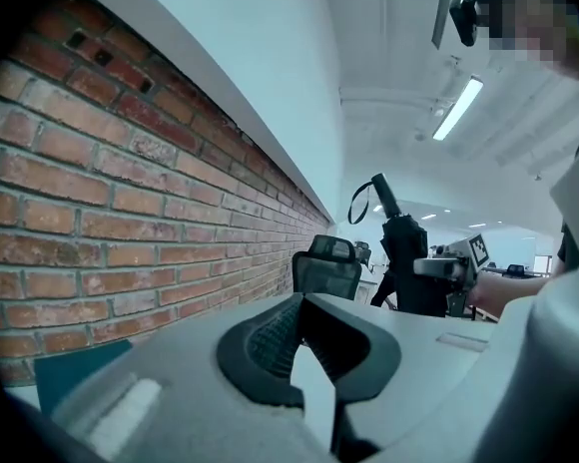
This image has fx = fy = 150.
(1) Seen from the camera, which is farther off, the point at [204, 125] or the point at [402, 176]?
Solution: The point at [402, 176]
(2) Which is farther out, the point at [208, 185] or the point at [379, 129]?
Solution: The point at [379, 129]
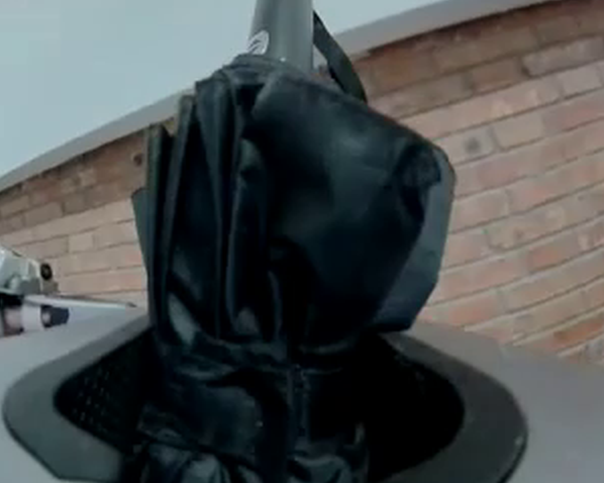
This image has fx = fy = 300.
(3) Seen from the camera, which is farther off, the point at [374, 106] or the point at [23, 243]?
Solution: The point at [23, 243]
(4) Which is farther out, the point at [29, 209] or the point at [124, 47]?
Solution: The point at [29, 209]
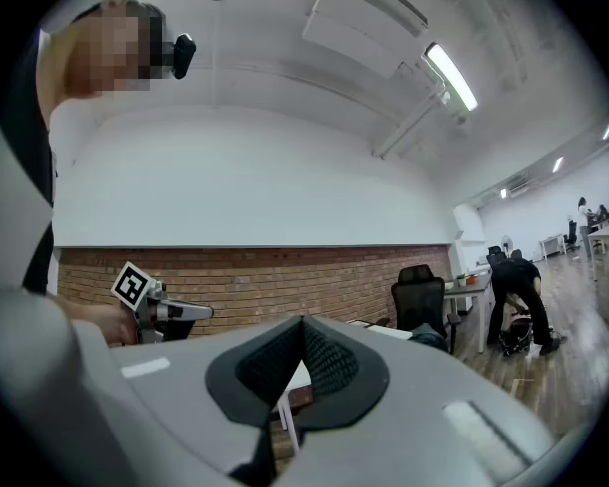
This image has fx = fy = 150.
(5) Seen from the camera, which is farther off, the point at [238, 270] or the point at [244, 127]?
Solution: The point at [244, 127]
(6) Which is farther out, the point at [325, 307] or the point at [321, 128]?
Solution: The point at [321, 128]
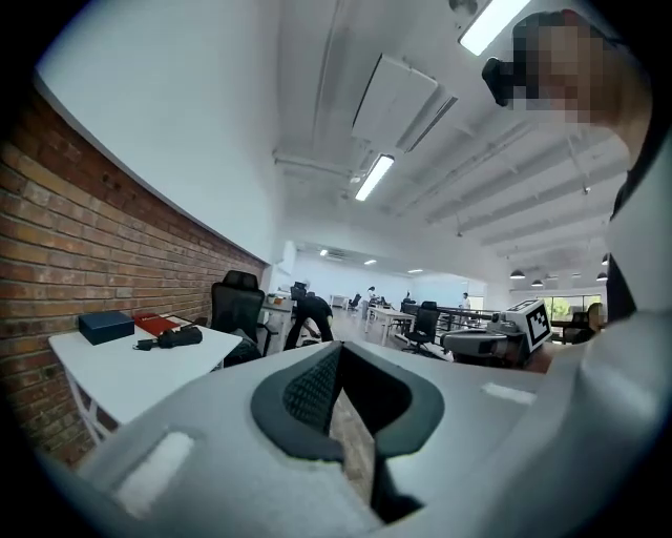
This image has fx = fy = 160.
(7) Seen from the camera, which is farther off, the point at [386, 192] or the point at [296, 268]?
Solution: The point at [296, 268]
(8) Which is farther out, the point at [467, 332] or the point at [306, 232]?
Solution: The point at [306, 232]
